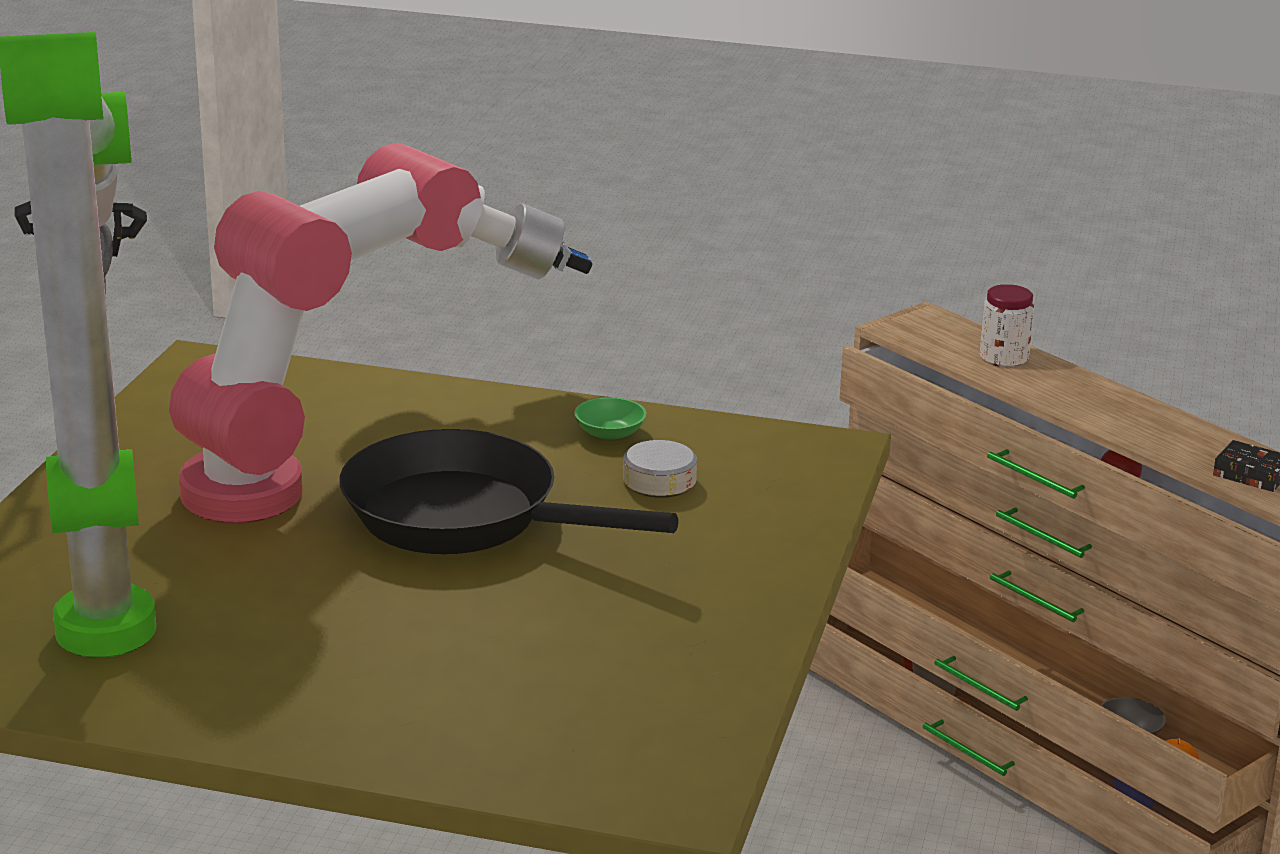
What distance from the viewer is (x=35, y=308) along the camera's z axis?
5.26 meters

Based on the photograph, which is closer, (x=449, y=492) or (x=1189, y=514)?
(x=449, y=492)

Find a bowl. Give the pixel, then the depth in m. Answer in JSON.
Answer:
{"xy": [610, 417], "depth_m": 2.839}

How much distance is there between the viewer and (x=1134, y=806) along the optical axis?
3.44 m

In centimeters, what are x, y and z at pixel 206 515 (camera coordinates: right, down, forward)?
(-48.2, 9.8, 259.6)

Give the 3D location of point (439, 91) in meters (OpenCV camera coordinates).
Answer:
(-0.574, -0.961, 6.689)

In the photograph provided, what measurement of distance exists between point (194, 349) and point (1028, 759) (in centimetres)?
144.2

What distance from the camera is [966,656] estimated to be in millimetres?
3652

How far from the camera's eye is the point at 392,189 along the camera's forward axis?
2727mm

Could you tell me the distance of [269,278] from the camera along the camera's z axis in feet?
8.25

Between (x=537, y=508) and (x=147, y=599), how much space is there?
436mm

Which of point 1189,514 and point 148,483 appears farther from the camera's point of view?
point 1189,514

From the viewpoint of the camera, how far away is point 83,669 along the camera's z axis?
232.3cm

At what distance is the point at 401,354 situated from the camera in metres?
5.08

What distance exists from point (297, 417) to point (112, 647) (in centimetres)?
37.8

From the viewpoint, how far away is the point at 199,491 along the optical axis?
8.501 feet

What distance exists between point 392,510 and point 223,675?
1.202 feet
